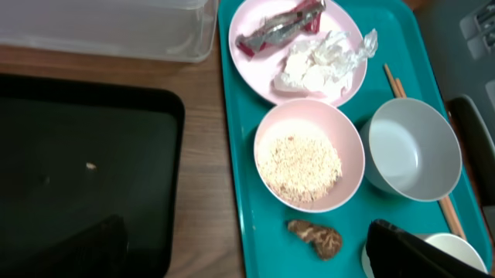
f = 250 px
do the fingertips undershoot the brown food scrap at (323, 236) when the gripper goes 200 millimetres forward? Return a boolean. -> False
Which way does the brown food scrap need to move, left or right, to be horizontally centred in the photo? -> left
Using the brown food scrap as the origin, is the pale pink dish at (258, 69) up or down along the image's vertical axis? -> up
